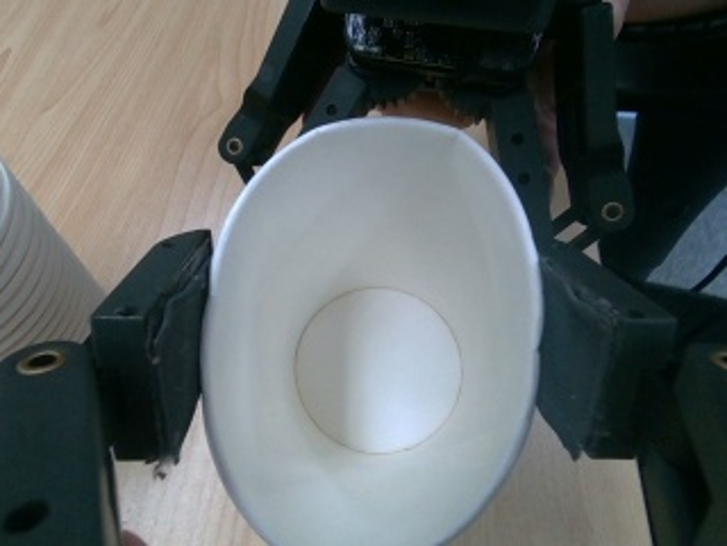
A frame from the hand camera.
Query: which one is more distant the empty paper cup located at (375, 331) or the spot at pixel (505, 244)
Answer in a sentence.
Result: The empty paper cup located at (375, 331) is further.
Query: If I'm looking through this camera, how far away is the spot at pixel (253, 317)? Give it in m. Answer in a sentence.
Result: I'd say 0.105 m.
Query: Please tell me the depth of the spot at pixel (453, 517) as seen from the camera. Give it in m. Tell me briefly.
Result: Somewhere near 0.086 m.
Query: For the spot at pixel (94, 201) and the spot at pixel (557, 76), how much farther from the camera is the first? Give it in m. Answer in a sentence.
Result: It's 0.127 m farther away.
